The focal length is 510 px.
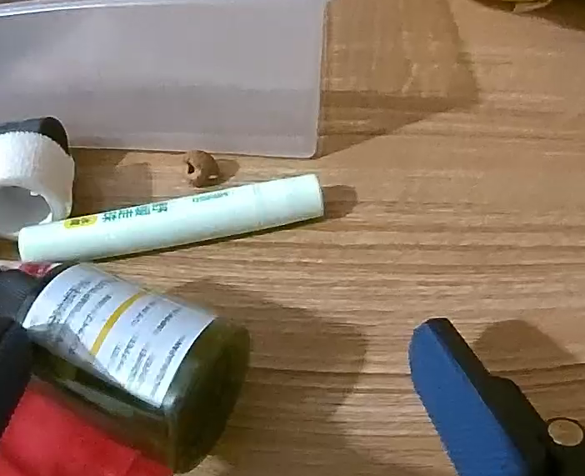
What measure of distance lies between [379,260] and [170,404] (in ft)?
0.301

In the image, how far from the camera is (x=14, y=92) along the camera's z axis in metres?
0.184

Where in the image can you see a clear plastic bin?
(93, 51)

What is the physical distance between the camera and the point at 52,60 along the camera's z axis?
6.67 inches

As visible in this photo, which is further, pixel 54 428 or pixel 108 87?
pixel 108 87

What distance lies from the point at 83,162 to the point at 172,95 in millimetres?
56

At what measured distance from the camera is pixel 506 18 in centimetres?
27.7

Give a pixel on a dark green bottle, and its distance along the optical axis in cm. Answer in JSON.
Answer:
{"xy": [136, 351], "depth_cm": 10.9}

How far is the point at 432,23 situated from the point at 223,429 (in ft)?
0.797

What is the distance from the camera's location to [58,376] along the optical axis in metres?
0.111

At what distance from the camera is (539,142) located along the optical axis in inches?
8.21

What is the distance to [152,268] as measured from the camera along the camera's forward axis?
0.172 meters

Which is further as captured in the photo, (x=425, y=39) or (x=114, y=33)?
(x=425, y=39)

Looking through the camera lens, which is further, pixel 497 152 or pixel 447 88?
pixel 447 88

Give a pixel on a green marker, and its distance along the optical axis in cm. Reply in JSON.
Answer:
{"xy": [177, 218], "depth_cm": 16.9}

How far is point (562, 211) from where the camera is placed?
0.184m

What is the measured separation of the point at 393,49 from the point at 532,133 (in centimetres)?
8.8

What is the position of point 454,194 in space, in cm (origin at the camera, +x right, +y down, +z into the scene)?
(6.2, -1.5, 19.1)

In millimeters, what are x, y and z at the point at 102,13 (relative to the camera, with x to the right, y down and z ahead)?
(-62, -75, 152)

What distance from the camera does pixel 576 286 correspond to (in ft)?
0.533

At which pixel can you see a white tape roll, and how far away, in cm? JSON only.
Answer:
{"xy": [18, 184], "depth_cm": 15.6}
